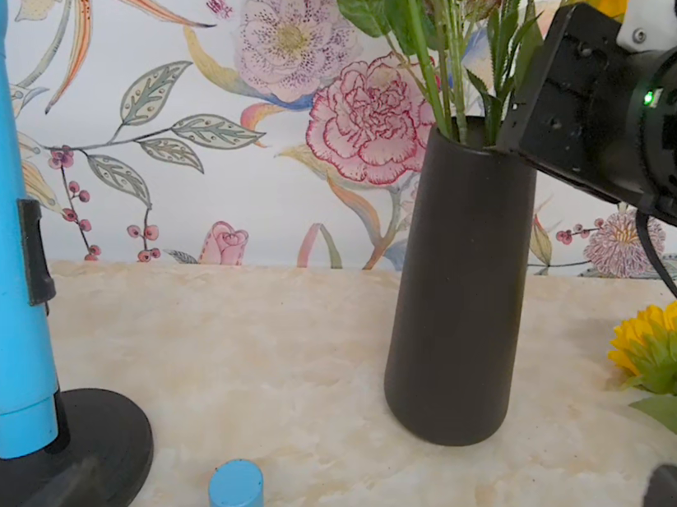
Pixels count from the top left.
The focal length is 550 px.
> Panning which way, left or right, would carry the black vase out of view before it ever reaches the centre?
left
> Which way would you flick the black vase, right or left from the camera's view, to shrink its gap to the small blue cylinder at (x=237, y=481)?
left
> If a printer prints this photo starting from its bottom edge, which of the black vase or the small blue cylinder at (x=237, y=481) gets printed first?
the small blue cylinder
